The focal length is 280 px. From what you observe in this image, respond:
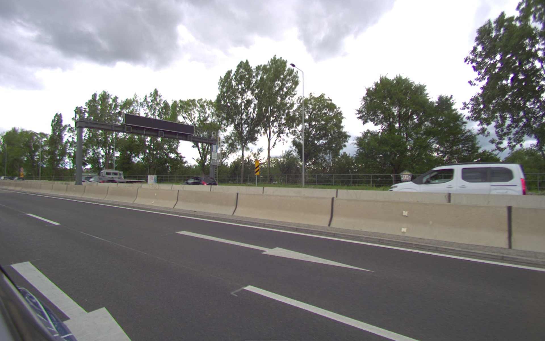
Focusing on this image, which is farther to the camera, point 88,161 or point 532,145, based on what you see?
point 88,161

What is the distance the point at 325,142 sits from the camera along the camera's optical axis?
117ft

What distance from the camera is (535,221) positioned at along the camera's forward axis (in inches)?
193

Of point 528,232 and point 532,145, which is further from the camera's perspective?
point 532,145

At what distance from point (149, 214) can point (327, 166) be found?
28.6m

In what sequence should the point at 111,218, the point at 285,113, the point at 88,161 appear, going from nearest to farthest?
the point at 111,218
the point at 285,113
the point at 88,161

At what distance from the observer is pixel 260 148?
44963 millimetres

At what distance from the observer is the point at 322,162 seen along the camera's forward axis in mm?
36770

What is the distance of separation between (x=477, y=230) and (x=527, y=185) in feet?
17.0

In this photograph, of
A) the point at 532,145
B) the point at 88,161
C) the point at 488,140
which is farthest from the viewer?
the point at 88,161

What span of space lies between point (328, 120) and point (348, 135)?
5053 millimetres

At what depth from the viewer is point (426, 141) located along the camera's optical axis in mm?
25843

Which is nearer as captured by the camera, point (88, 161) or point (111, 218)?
point (111, 218)

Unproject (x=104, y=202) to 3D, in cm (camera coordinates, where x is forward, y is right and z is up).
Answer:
(1552, -900, -174)

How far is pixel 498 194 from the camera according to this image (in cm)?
903

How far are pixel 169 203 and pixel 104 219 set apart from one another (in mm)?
2611

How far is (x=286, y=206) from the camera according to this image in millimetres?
8210

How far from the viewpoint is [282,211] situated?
8.26 m

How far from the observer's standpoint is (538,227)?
485 centimetres

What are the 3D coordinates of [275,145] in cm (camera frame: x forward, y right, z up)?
(3826, 97, 309)

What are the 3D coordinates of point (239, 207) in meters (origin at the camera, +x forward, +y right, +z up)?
(9.37, -0.96, -1.23)

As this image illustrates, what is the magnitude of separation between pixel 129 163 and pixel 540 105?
64484 mm

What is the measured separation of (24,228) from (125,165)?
57329mm
